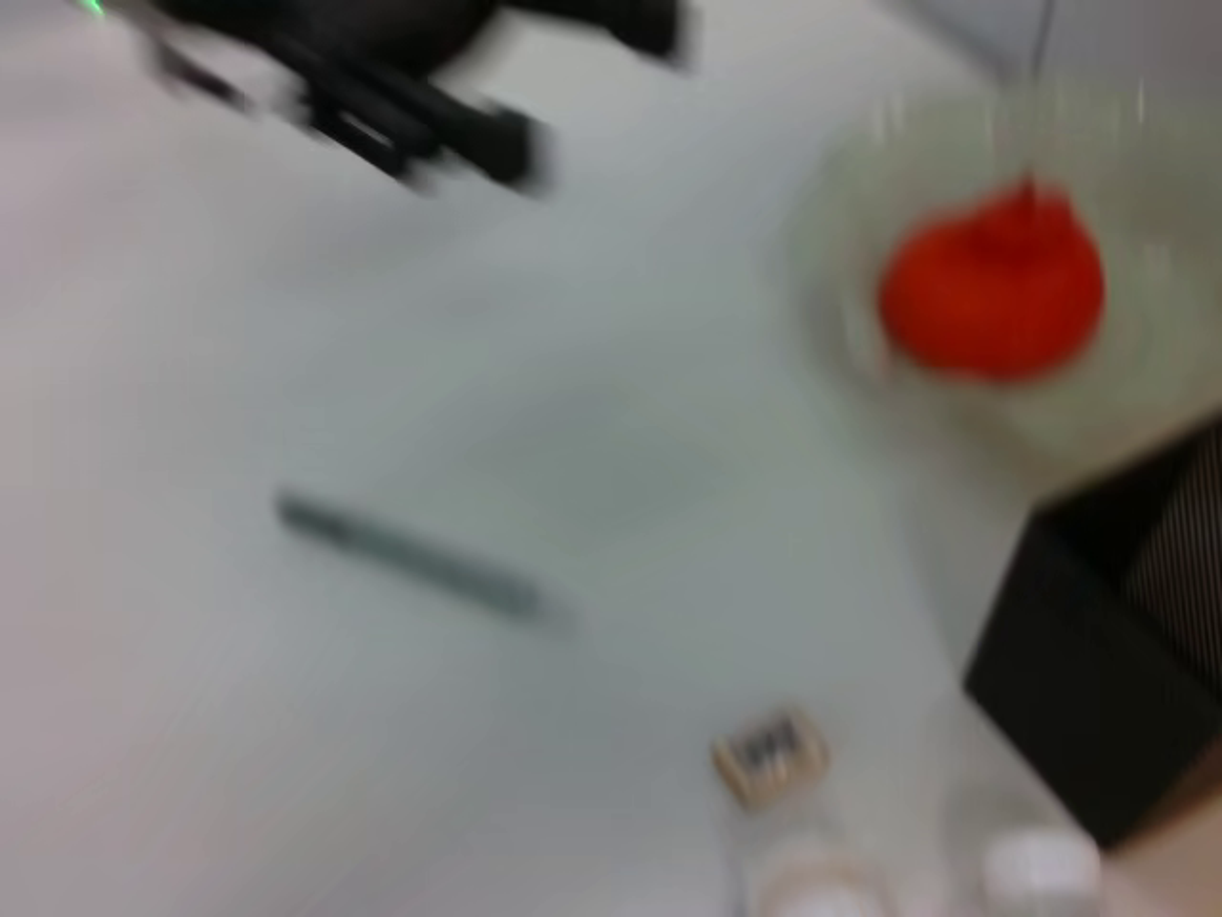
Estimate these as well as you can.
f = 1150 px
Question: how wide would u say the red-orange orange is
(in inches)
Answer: roughly 3.5 inches

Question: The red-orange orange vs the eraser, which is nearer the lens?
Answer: It's the eraser.

